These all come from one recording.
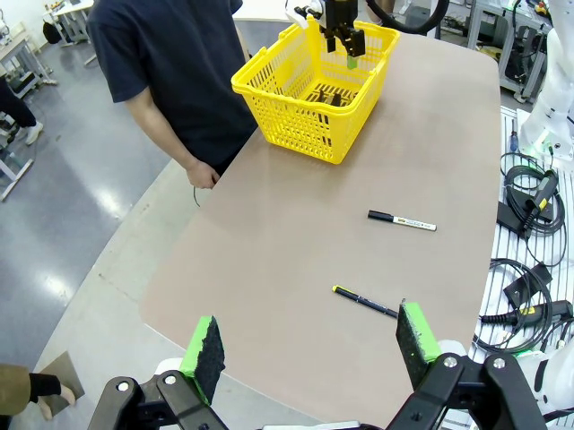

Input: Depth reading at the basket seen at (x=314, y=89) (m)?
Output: Its depth is about 0.83 m.
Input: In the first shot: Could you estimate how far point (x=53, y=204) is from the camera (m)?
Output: The camera is 2.02 m from point (x=53, y=204).
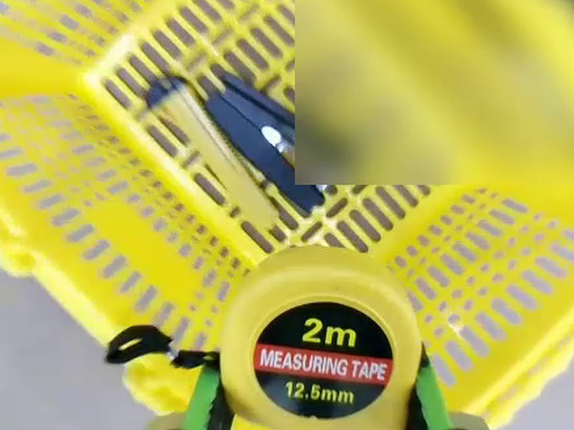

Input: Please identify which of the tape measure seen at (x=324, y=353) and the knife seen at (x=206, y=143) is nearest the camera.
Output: the tape measure
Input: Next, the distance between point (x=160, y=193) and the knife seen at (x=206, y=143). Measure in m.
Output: Close to 0.05 m.
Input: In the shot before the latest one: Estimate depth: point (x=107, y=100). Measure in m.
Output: I'd estimate 2.63 m.
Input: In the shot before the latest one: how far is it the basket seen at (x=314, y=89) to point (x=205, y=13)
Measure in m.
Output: Straight line: 0.35 m.
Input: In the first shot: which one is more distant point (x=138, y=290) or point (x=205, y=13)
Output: Point (x=138, y=290), by depth.
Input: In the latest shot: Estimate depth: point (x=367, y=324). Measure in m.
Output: 0.12 m from the camera.
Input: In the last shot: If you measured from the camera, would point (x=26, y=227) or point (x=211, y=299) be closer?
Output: Should be point (x=26, y=227).
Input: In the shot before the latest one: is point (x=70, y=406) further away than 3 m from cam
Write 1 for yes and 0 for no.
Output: 0
